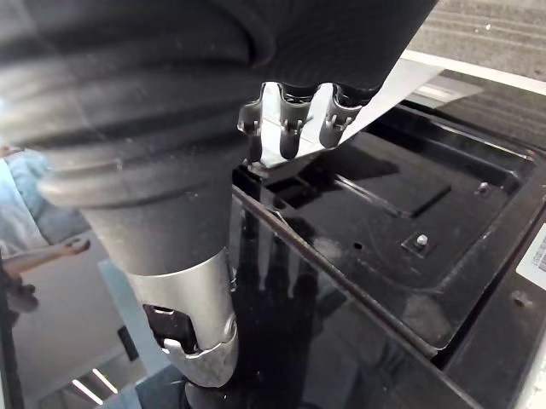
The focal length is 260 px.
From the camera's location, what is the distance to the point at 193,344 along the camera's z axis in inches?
2.93

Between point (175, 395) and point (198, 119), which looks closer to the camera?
point (198, 119)

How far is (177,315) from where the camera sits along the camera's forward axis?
2.72 inches

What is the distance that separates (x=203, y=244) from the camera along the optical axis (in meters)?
0.061

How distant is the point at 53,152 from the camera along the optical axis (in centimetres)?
4.6

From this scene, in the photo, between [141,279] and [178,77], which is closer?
[178,77]

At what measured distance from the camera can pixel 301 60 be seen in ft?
0.198

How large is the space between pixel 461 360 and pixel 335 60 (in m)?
0.117

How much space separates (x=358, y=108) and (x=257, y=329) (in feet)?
0.395

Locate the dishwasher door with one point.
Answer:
(342, 342)

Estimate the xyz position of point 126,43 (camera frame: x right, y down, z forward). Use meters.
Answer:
(-0.019, -0.024, 0.036)

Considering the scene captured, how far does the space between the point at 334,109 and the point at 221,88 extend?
0.111 m

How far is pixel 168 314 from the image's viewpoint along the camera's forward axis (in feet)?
0.227

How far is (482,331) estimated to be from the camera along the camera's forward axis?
0.106 m

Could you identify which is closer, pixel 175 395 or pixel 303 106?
pixel 175 395

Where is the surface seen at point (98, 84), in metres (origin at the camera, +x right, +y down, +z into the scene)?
(-0.025, -0.019, 0.038)

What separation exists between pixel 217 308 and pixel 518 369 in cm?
11.2

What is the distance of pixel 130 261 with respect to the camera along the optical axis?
6.3 centimetres
